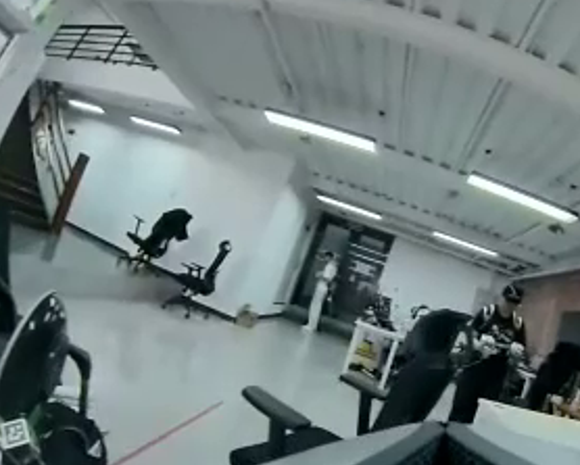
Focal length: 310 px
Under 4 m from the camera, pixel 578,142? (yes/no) Yes
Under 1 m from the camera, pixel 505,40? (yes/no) No
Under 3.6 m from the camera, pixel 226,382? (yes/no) Yes
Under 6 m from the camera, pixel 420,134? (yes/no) Yes
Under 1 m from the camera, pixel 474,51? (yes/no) No
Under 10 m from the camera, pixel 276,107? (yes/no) Yes
